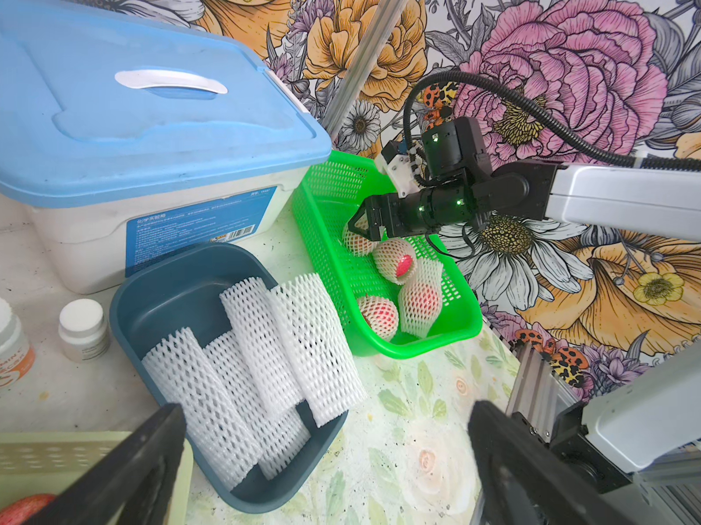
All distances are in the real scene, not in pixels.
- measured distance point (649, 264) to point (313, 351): 62.4 cm.
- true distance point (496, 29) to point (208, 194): 62.3 cm.
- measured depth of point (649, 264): 55.9 cm.
